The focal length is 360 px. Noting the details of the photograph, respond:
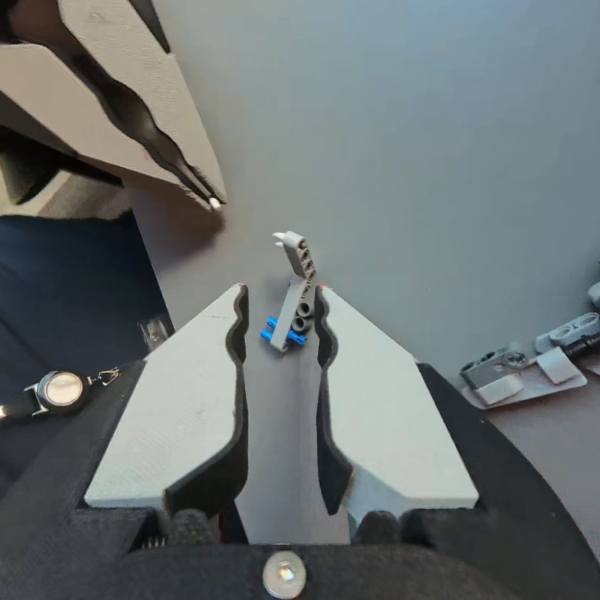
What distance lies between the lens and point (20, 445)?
232 mm

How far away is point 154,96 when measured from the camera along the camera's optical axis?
0.523 ft

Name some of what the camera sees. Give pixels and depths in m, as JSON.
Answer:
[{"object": "assembly", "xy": [293, 299], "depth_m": 0.181}]

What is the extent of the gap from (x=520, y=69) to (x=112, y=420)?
0.168 metres

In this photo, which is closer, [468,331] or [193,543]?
[193,543]

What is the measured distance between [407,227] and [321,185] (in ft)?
0.149

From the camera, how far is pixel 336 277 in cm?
17.7

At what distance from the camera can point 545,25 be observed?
0.434 feet

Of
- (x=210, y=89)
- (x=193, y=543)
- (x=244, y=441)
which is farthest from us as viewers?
(x=210, y=89)

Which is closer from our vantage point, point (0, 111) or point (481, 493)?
point (481, 493)

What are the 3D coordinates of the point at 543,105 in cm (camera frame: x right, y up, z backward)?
(8.2, 6.5, -13.4)

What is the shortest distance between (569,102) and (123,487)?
17.0cm

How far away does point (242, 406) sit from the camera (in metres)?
0.081

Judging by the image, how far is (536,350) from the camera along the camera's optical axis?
0.138m

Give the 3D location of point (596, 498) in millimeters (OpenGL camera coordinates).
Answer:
(109, -74, -135)

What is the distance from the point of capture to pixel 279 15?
0.178 m

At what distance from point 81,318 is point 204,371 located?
0.242 m

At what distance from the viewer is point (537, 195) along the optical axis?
0.137 meters
